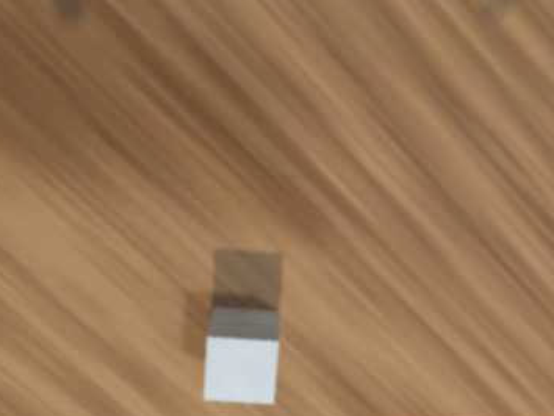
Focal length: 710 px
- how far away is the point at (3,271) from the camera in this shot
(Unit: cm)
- 24.7cm
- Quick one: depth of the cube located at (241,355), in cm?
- 22.9cm
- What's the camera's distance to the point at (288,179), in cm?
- 23.6cm
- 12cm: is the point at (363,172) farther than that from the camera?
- yes
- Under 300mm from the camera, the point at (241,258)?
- yes
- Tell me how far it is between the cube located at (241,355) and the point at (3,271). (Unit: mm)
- 87mm
